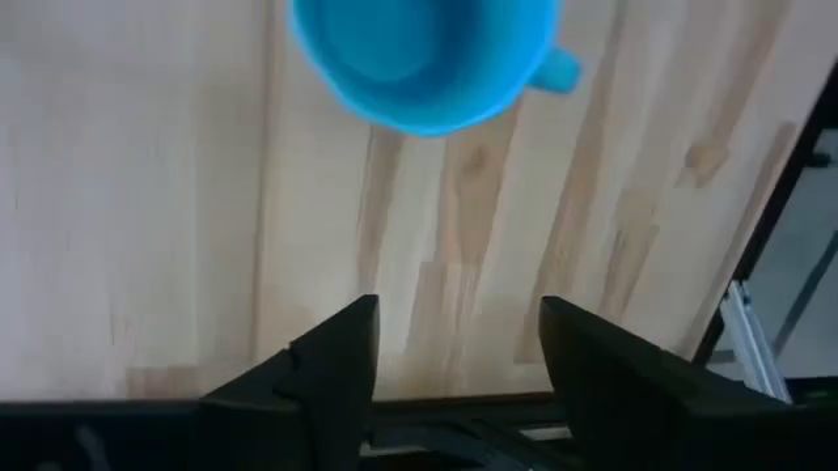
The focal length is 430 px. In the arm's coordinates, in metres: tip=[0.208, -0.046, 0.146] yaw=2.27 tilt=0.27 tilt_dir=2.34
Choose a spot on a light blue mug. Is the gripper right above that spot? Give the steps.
Light blue mug: pixel (428, 63)
Spot straight below the gripper: (373, 191)
Error right in the picture ≈ 0.028 m
Error up in the picture ≈ 0.069 m
Picture right, in the arm's axes = (cos(yaw), sin(yaw)) = (cos(2.27), sin(2.27)) = (-0.644, 0.765)
Picture up, in the arm's axes = (-sin(yaw), cos(yaw)) = (-0.765, -0.644)
Move = error right × picture right + error up × picture up = 0.028 × (-0.644, 0.765) + 0.069 × (-0.765, -0.644) = (-0.071, -0.023) m
New position = tip + move = (0.208, -0.046) + (-0.071, -0.023) = (0.137, -0.069) m
Length of the move = √((-0.071)² + (-0.023)²) = 0.075 m
Lined up (within 0.02 m)? 0.075 ≥ 0.02, so no
